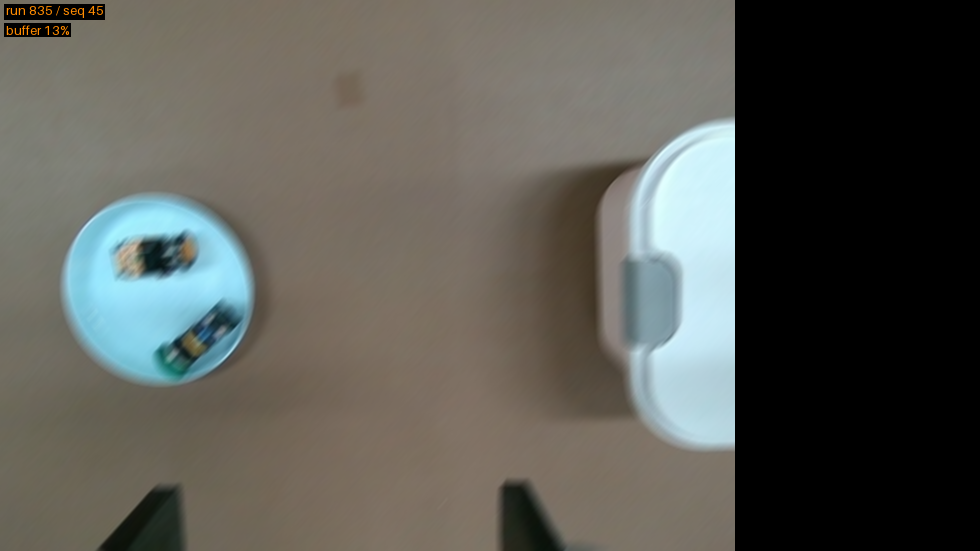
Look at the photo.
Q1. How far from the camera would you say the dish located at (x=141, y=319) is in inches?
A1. 21.6 in.

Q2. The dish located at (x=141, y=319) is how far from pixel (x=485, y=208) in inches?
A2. 14.2 in.

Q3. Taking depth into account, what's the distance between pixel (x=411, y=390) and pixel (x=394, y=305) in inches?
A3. 3.6 in.

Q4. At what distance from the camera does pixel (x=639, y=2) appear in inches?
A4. 19.2 in.

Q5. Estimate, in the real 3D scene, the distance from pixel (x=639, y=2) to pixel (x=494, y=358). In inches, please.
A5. 14.1 in.

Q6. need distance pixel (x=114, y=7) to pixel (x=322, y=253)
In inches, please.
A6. 11.7 in.

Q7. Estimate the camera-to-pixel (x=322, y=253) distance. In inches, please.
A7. 21.0 in.

